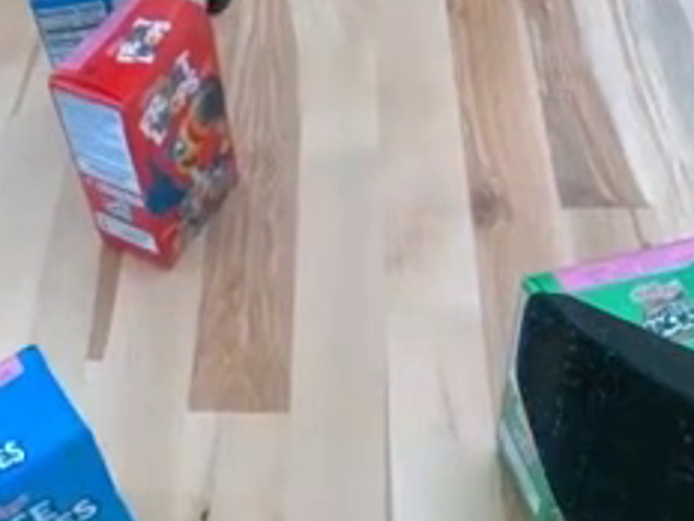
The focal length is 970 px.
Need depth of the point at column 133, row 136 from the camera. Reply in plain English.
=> About 16.5 inches from the camera.
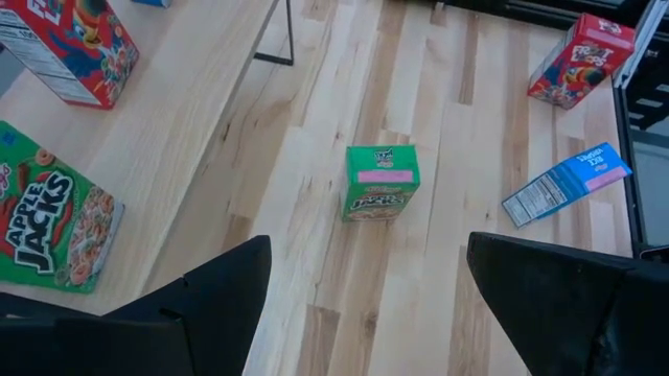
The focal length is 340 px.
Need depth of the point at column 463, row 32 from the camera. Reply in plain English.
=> About 23.3 inches from the camera.
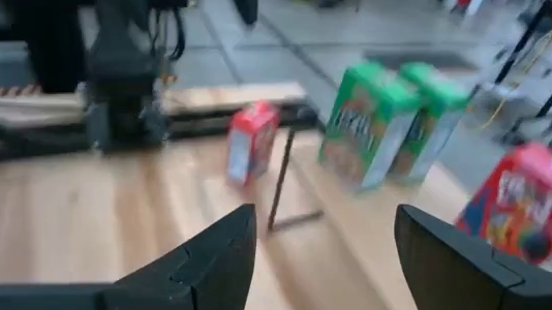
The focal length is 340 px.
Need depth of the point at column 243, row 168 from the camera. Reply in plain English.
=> About 21.1 inches from the camera.
